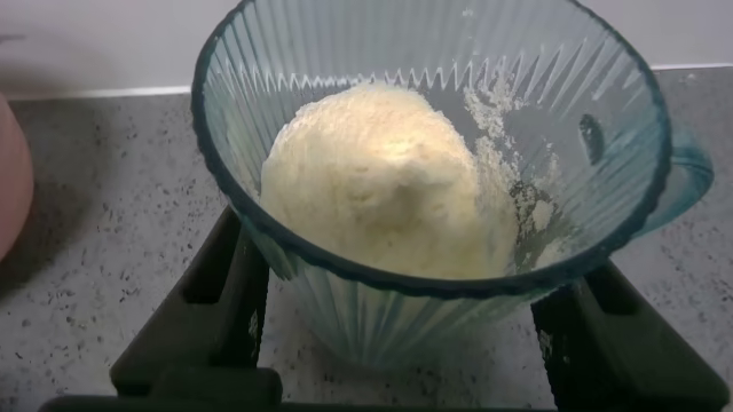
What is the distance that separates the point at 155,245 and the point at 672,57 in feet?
1.228

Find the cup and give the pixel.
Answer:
[378,309]

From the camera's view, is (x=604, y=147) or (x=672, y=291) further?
(x=672, y=291)

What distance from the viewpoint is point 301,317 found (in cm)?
16.7

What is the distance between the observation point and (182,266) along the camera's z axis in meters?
0.177

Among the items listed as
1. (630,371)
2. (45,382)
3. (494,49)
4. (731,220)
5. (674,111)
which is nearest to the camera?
(630,371)

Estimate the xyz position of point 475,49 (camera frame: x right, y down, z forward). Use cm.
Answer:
(3.6, -5.2, 11.9)

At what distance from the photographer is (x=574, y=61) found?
101 mm

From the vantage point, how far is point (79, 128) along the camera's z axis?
0.215m

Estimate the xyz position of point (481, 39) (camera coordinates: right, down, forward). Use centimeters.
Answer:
(3.7, -5.4, 11.7)

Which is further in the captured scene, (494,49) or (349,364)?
(349,364)

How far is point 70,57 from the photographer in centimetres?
21.2

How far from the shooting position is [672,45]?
26.8 centimetres

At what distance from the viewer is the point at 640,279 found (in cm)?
19.2

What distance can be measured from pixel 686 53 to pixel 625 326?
0.310 meters

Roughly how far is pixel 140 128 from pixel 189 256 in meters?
0.093

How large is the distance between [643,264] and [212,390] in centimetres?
22.1

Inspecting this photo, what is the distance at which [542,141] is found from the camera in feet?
0.368
